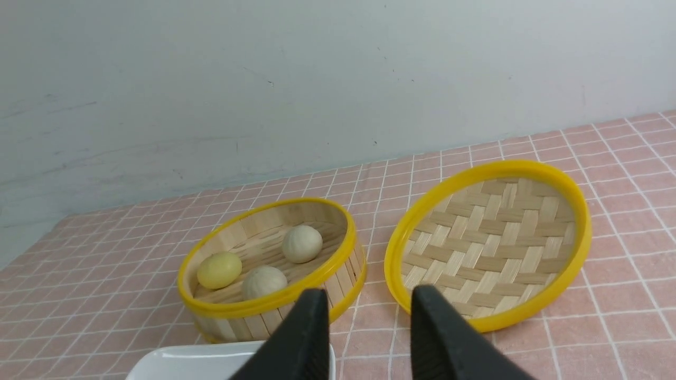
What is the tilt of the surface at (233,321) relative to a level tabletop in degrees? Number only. 90
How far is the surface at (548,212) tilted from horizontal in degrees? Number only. 30
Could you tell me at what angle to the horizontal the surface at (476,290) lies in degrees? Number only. 10
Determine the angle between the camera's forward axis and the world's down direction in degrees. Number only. 65
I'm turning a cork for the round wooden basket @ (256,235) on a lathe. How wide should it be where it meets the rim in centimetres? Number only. 21.9
